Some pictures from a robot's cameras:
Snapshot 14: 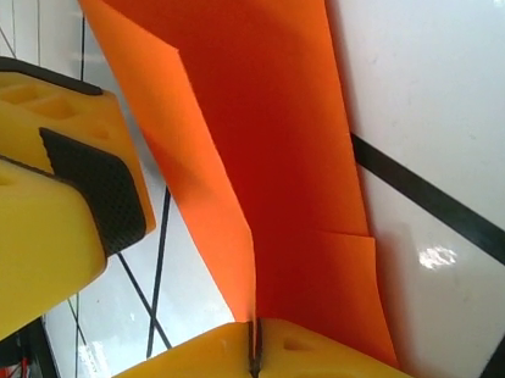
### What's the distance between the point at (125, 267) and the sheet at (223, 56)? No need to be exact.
0.13 m

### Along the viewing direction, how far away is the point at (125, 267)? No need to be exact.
0.19 m

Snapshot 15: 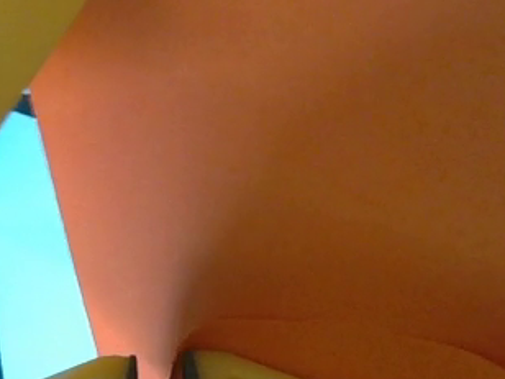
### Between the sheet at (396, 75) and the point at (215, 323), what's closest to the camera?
the sheet at (396, 75)

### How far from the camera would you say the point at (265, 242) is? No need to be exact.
0.08 m

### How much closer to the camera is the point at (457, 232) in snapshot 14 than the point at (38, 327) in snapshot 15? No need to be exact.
0.06 m

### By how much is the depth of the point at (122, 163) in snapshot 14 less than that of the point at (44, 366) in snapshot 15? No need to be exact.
0.04 m

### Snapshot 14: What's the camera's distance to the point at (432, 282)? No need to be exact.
0.07 m

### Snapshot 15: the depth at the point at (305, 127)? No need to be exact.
0.07 m

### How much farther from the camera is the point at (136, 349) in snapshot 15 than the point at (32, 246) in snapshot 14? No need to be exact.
0.04 m

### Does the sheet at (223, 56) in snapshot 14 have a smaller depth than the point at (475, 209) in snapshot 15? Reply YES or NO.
NO

